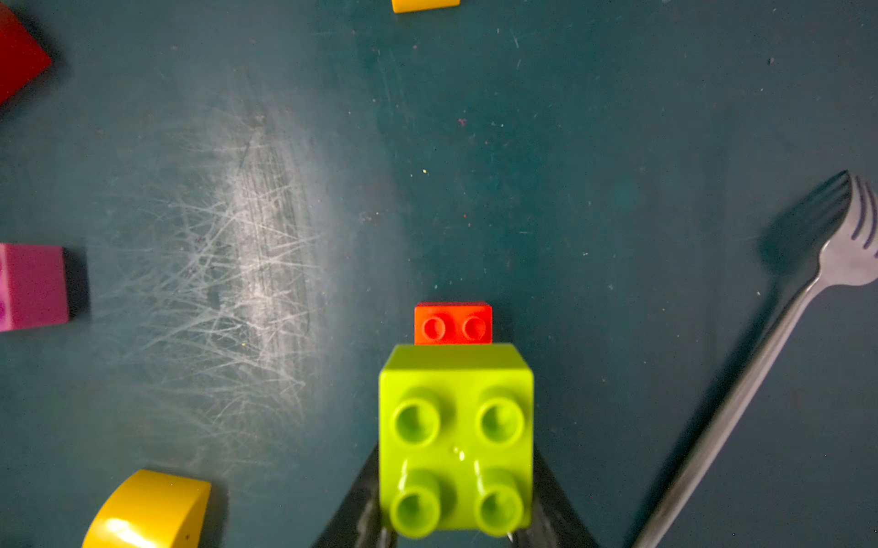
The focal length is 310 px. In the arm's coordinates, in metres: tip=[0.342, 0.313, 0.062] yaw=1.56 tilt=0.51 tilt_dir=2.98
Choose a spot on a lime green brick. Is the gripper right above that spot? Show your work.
Lime green brick: at (455, 439)
Going straight down, the gripper lands at: (447, 444)
Offset right in the image ≈ 0.000 m
Offset up in the image ≈ 0.016 m
Image right, in the arm's axes = (cos(yaw), sin(yaw)) = (cos(1.56), sin(1.56)) = (0.011, 1.000)
Image up, in the arm's axes = (-sin(yaw), cos(yaw)) = (-1.000, 0.011)
Move = offset right × image right + offset up × image up = 0.000 × (0.011, 1.000) + 0.016 × (-1.000, 0.011) = (-0.016, 0.000) m
Goal = tip + move = (0.342, 0.313) + (-0.016, 0.000) = (0.326, 0.313) m
Distance to move = √((-0.016)² + 0.000²) = 0.016 m
Lined up (within 0.02 m)? 0.016 < 0.02, so yes
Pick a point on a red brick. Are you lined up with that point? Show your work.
Red brick: at (453, 323)
Going straight down, the gripper lands at: (447, 444)
Offset right in the image ≈ 0.005 m
Offset up in the image ≈ 0.031 m
Image right, in the arm's axes = (cos(yaw), sin(yaw)) = (cos(1.56), sin(1.56)) = (0.011, 1.000)
Image up, in the arm's axes = (-sin(yaw), cos(yaw)) = (-1.000, 0.011)
Move = offset right × image right + offset up × image up = 0.005 × (0.011, 1.000) + 0.031 × (-1.000, 0.011) = (-0.031, 0.005) m
Goal = tip + move = (0.342, 0.313) + (-0.031, 0.005) = (0.311, 0.318) m
Distance to move = √((-0.031)² + 0.005²) = 0.031 m
Lined up (within 0.02 m)? 0.031 ≥ 0.02, so no
